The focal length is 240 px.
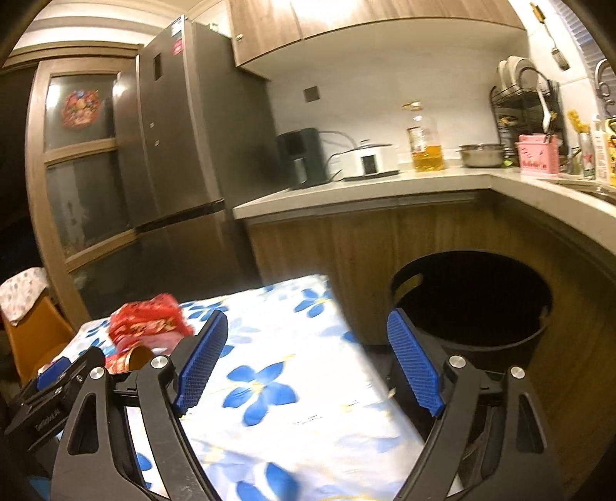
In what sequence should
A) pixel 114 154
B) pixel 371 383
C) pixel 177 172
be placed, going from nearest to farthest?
pixel 371 383
pixel 177 172
pixel 114 154

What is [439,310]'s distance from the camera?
13.77 inches

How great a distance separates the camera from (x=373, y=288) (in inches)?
34.68

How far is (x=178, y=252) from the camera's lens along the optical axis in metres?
1.005

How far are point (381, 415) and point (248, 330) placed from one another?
264mm

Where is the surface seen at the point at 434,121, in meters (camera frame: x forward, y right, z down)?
(0.853, 0.584, -0.598)

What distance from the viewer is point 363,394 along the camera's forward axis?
22.8cm

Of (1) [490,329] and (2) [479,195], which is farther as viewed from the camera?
(2) [479,195]

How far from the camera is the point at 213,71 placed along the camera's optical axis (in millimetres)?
779

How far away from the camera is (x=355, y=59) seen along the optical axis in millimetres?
997

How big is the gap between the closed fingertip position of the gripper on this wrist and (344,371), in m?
0.184

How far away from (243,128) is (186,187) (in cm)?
41.8

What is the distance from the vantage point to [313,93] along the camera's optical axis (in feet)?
3.804

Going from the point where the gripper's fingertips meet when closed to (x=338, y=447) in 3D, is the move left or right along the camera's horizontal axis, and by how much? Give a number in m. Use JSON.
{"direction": "right", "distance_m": 0.028}

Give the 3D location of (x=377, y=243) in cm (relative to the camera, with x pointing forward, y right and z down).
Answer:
(81.2, 24.9, -3.4)

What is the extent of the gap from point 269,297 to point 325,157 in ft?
3.292

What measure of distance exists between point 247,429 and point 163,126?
1.079 metres

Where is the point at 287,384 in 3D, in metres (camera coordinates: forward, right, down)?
(0.256, -0.023, 0.158)

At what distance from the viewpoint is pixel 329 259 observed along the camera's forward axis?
2.957 feet

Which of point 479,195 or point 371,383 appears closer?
point 371,383

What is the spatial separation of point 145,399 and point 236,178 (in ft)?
3.356

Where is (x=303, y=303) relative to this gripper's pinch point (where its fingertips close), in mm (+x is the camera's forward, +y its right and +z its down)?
(320, -8, 60)

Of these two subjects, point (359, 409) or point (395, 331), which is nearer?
point (395, 331)

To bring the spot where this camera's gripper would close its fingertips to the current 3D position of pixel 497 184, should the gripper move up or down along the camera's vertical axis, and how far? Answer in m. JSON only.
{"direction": "up", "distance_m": 0.238}

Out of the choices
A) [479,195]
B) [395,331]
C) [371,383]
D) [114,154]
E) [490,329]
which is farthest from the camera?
[114,154]

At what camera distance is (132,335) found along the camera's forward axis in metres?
0.258

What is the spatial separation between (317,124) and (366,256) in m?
0.854
